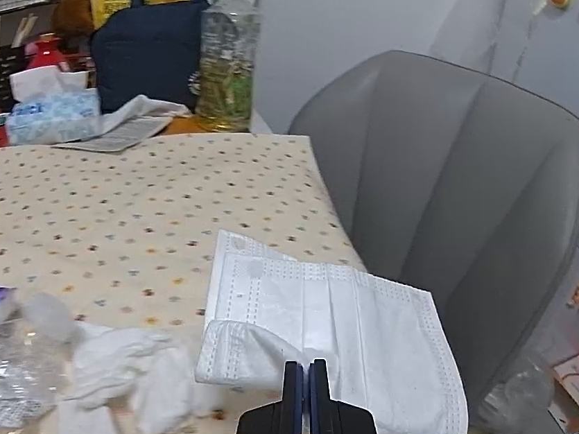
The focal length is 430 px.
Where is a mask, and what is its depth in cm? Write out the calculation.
Location: (336, 335)
Endpoints: (206, 306), (463, 384)
Apparent size = √((463 − 206)² + (384 − 306)²) = 269 px
True size ≈ 10.2 cm
Distance = focal length × true size / apparent size = 430 × 10.2 / 269 = 16.3 cm
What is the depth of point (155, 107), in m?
0.620
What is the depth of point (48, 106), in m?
0.495
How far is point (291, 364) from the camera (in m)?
0.125
